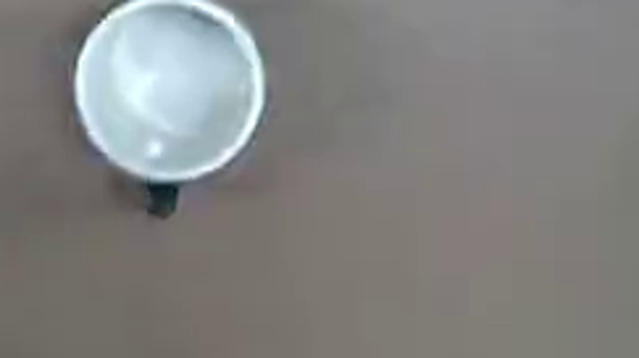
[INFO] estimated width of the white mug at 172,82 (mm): 100
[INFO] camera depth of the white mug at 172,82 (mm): 569
